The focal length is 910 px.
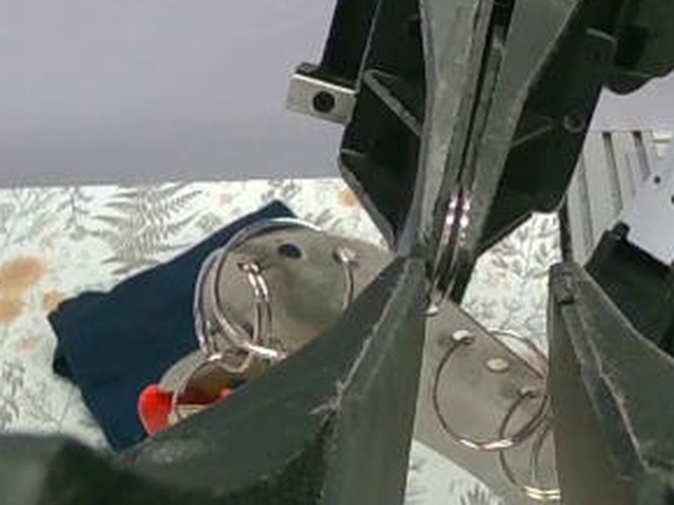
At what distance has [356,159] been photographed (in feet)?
0.74

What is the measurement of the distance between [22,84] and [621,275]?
0.63 metres

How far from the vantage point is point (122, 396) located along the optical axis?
2.309ft

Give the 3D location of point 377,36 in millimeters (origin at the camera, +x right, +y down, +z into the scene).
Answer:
(10, -53, 221)

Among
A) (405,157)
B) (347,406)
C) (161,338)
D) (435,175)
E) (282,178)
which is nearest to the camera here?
(347,406)

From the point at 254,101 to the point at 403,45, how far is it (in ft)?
2.26

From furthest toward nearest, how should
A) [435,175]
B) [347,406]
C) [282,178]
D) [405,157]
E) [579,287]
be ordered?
[282,178] → [405,157] → [435,175] → [579,287] → [347,406]

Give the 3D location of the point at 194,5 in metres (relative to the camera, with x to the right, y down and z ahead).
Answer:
(-0.128, -0.223, 0.832)

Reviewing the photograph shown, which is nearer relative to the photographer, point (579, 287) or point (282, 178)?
point (579, 287)

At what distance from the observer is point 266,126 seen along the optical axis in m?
0.91

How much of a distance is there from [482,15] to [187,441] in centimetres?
12.9

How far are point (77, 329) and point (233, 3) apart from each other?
31.0 centimetres

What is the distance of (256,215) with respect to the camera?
81.9 cm

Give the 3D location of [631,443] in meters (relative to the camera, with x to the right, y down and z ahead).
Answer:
(0.025, 0.016, 0.075)

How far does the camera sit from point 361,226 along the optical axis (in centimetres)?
83.0

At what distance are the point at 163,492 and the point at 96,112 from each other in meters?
0.92

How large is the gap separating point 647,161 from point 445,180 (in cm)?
71.9

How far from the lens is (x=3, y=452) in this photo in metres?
0.04

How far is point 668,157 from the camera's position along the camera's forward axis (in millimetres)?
542

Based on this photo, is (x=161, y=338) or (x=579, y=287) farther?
(x=161, y=338)

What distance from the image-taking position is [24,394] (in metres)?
0.75

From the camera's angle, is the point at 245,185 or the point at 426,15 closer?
the point at 426,15

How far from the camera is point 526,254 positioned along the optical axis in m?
0.77
